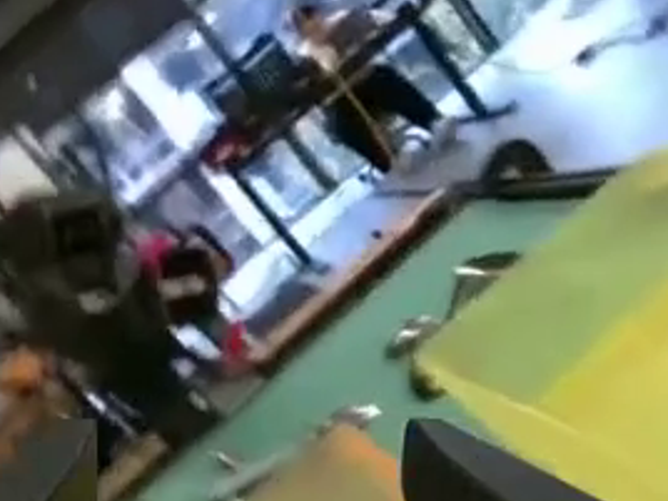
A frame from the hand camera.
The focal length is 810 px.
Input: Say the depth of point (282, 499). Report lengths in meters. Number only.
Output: 0.49
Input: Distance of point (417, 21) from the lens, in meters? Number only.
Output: 5.04
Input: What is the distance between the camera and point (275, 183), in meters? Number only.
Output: 4.76
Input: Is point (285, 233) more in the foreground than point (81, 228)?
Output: no
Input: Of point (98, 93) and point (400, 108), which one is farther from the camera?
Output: point (400, 108)
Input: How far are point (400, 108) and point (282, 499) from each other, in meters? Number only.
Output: 4.71
